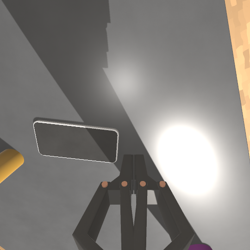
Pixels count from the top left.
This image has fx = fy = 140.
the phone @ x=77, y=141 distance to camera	275 millimetres
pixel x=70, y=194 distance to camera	349 millimetres
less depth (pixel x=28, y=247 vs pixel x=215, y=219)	pixel x=215, y=219
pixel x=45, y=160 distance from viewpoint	313 millimetres
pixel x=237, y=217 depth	330 millimetres
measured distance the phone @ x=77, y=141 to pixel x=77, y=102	74 millimetres
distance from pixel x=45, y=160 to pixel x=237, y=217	474 millimetres
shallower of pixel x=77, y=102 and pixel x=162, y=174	pixel x=77, y=102
